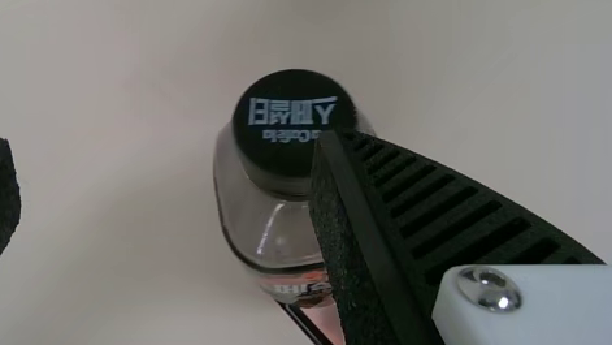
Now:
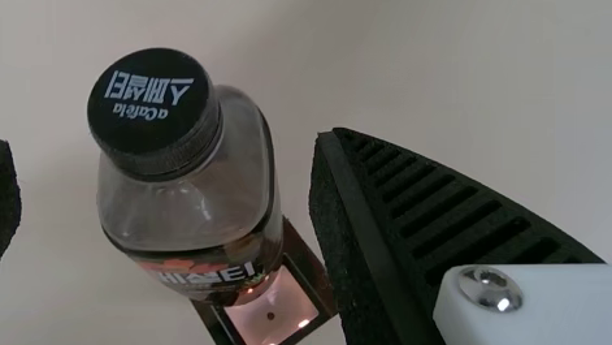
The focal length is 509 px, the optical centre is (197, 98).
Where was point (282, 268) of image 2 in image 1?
hidden
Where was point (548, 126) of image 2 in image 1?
[587, 94]
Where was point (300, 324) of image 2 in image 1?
hidden
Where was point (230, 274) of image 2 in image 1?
hidden
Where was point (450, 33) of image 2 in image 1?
[475, 14]
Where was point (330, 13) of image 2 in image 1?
[355, 8]
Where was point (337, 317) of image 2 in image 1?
hidden
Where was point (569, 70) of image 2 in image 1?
[596, 38]
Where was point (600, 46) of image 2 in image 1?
out of view
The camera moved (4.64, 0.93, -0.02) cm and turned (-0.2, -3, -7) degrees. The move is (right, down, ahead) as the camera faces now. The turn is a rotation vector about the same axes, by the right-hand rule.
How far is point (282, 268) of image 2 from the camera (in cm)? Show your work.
Match in image 1: hidden, so can't triangulate
Depth ≈ 27.8 cm
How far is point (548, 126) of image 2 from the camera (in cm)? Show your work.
Match in image 1: (587, 94)
Lens distortion: small
With the camera's turn undone = (587, 94) rotated by (0.2, 3, 7) degrees = (629, 143)
Disparity in x = 629 - 548 = 81 px
Pixels from centre = 629 - 197 = 432 px
Depth = (focal length × move right - pixels from centre × move ahead) / disparity = (509 × 4.64 - 432 × (-0.02)) / 81 = (2361.76 - (-8.64)) / 81 = 2370.4 / 81 = 29.3 cm
